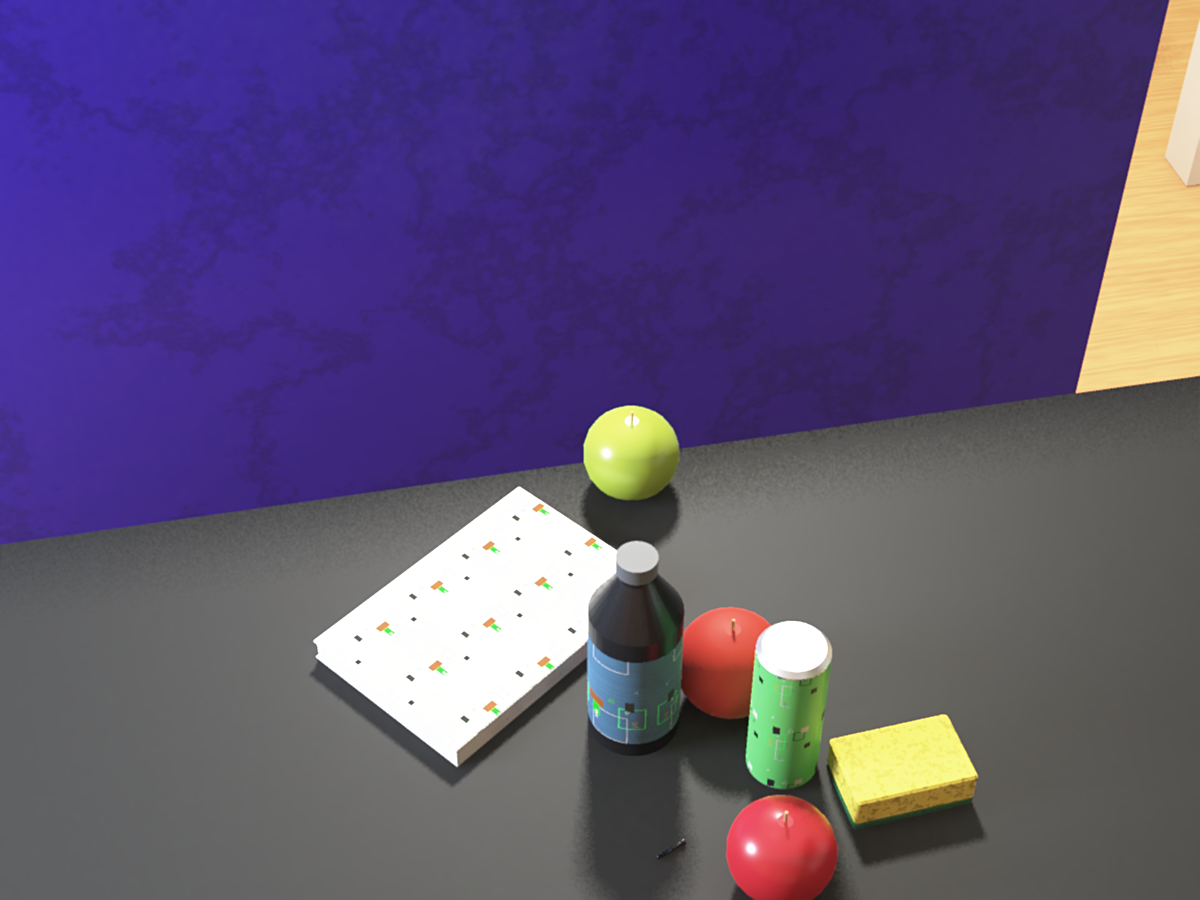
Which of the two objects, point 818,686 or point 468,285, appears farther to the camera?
point 468,285

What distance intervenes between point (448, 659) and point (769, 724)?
0.870ft

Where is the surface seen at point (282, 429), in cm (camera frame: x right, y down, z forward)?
(-32.5, -2.1, 190.4)

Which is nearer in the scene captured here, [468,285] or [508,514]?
[508,514]

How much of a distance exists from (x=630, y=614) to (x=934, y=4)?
2.386 ft

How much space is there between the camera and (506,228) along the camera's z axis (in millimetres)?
1788

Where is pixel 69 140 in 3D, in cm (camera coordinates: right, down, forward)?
(-46.4, -27.1, 162.7)

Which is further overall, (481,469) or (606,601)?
(481,469)

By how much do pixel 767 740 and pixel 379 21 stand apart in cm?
71.3

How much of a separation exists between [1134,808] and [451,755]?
0.503 m

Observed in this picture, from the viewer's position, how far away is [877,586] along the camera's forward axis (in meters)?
1.515

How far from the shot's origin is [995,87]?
1.791 m

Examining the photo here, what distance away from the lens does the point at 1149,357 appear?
9.514 feet

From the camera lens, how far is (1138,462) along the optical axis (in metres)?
1.621

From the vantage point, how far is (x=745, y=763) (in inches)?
54.58

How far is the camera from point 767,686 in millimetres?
1295

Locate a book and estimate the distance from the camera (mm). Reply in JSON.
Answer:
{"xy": [475, 625], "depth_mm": 1458}

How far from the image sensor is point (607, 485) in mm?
1552

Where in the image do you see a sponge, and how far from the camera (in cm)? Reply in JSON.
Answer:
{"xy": [901, 771], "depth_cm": 134.1}
